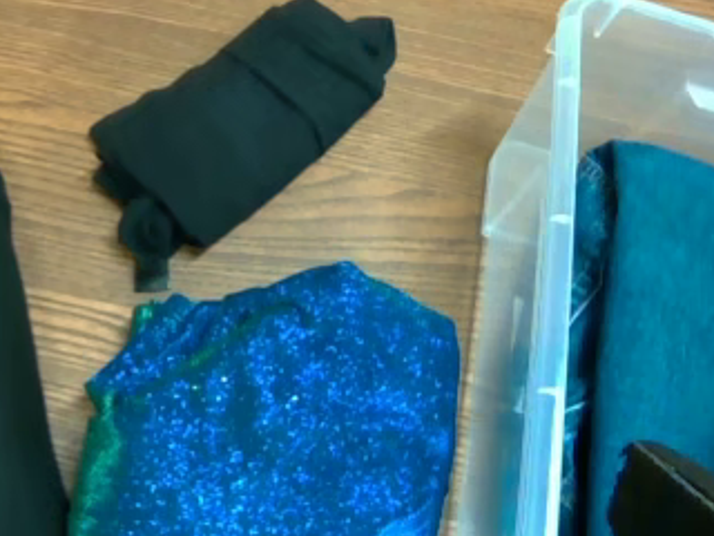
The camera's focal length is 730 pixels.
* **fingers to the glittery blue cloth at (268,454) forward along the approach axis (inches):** 6.6
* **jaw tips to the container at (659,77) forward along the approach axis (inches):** 13.4
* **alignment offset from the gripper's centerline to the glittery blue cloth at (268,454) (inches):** 0.1 right, 6.5 down
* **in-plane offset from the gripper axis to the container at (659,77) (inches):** 9.0 right, 1.7 down
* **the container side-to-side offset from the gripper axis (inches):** 9.0 right
